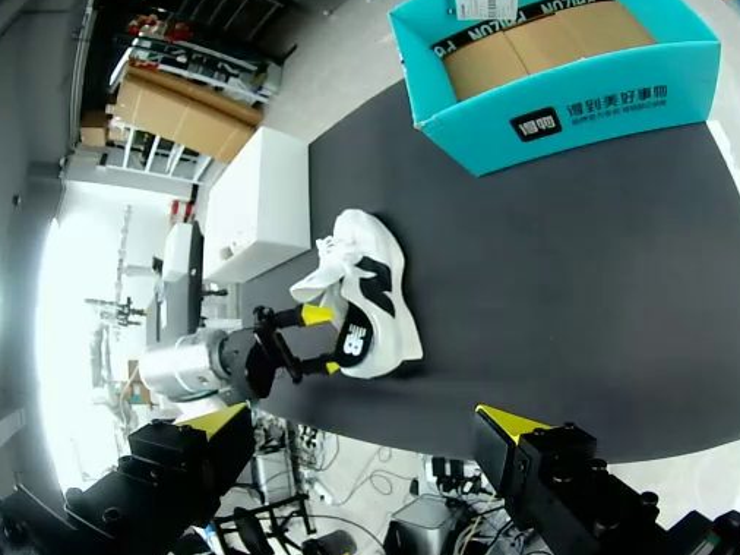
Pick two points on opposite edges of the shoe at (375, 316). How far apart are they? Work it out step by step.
Actual size ≈ 22.6 cm
Edge pixels: (325, 239), (404, 359)
Apparent size = √((404 − 325)² + (359 − 239)²) = 144 px
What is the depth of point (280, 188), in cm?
64.7
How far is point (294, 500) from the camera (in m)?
1.793
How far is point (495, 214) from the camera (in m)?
0.396
